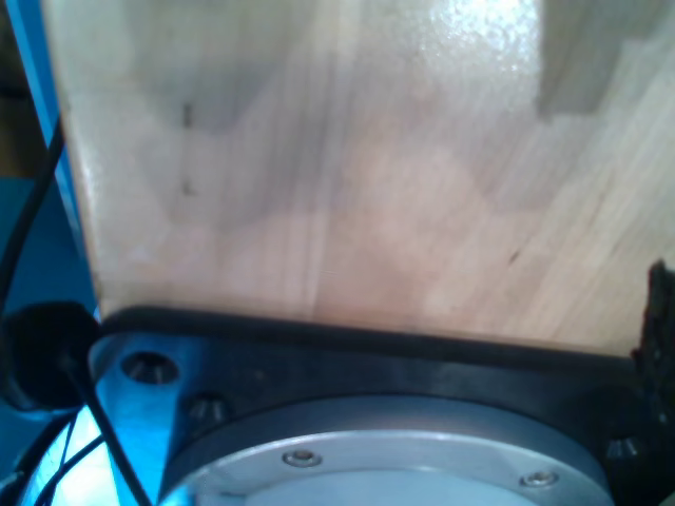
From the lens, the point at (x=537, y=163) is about 102 mm away.
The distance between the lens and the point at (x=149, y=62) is 92 mm.
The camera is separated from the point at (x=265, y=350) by 129 mm.
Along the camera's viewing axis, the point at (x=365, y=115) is 97 mm out.
